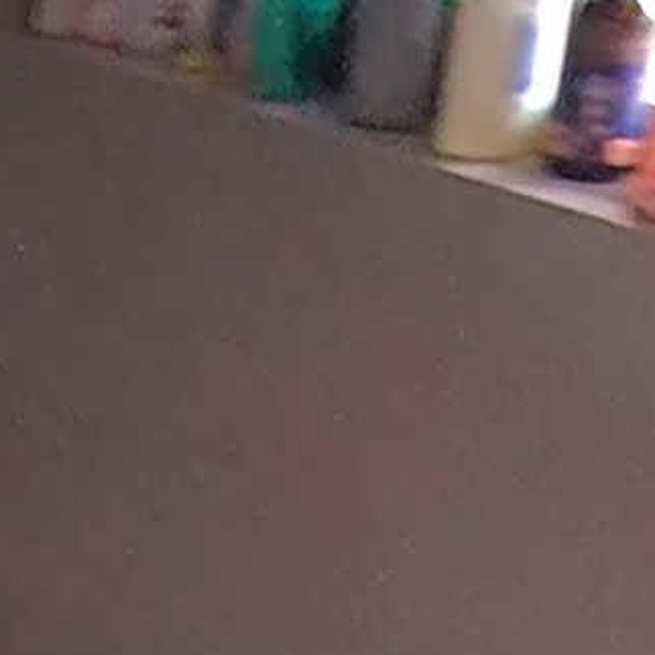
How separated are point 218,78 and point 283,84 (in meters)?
0.14

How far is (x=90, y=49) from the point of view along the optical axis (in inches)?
53.43

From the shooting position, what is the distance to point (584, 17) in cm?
100.7

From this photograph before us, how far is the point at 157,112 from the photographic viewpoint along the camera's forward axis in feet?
4.27

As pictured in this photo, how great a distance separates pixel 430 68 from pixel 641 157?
20.4cm

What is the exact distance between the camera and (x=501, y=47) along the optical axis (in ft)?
3.26

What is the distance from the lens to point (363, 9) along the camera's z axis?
3.644ft

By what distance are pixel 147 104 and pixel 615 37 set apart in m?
0.53

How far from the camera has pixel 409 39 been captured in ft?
3.53

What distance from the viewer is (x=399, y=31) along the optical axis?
107.9 cm

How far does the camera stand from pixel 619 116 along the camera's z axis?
98.1 cm

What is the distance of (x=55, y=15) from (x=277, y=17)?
11.08 inches

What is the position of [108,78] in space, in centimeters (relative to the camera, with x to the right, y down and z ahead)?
(-23.9, -27.3, 129.6)

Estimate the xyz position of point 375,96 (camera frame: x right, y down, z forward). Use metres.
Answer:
(0.043, -0.210, 1.101)

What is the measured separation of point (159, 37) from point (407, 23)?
0.32m

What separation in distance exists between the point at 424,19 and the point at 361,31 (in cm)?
8.0

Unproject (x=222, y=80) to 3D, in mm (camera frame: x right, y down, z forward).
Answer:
(-113, -267, 1291)

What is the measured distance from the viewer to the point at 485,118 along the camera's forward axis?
1015 millimetres
